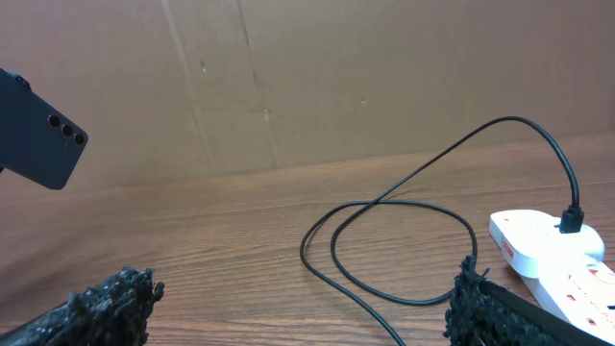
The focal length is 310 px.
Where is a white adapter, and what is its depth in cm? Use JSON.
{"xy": [555, 259], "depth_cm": 26.4}
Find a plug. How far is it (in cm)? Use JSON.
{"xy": [573, 215], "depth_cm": 26.4}
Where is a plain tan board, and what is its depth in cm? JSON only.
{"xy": [233, 129], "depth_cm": 64.4}
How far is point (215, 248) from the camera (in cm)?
44.7
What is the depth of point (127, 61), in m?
0.61
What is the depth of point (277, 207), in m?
0.52
